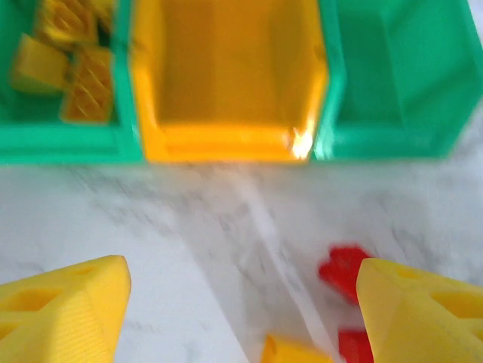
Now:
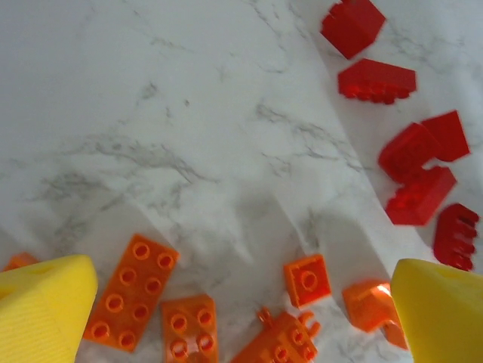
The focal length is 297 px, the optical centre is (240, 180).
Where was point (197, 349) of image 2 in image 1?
out of view
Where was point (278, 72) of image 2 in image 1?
[259, 340]
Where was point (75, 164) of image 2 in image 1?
out of view
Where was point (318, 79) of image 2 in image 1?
[312, 340]
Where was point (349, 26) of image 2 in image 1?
[344, 292]
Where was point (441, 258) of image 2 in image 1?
out of view
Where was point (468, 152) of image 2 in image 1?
out of view
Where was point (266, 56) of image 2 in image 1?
[246, 321]
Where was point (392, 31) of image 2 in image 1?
[423, 253]
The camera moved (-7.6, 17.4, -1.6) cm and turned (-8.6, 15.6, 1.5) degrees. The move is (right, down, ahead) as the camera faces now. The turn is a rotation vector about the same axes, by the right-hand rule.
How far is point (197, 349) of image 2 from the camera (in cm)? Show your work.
Match in image 1: out of view, so can't triangulate
Depth ≈ 17.7 cm
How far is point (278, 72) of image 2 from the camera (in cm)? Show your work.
Match in image 1: (259, 340)
Lens distortion: small
Without the rotation = (259, 340) rotated by (8.6, -15.6, -1.5) degrees = (182, 289)
Disparity in y = 289 - 72 = 217 px
Pixels from centre = 289 - 180 = 109 px
Depth = (focal length · move down - pixels from centre · move ahead) / disparity = (297 · 17.4 - 109 · (-1.6)) / 217 = (5167.8 - (-174.4)) / 217 = 5342.2 / 217 = 24.6 cm
